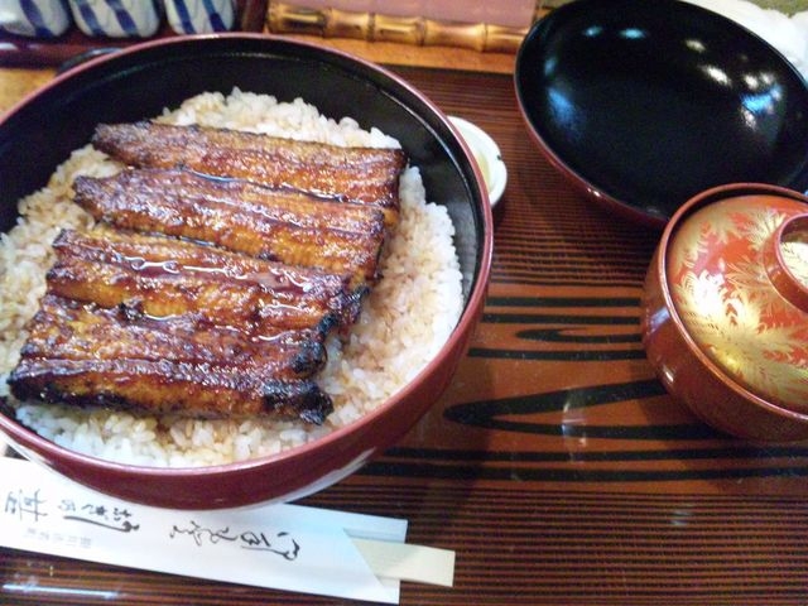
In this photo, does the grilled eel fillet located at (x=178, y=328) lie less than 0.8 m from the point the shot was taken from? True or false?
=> true
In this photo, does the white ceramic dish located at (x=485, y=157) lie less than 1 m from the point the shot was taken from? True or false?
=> true
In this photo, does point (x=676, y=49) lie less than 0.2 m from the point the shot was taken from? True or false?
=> false
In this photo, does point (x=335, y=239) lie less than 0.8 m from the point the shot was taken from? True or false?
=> true
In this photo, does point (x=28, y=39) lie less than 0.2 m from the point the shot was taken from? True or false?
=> false
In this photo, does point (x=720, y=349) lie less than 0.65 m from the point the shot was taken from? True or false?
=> true
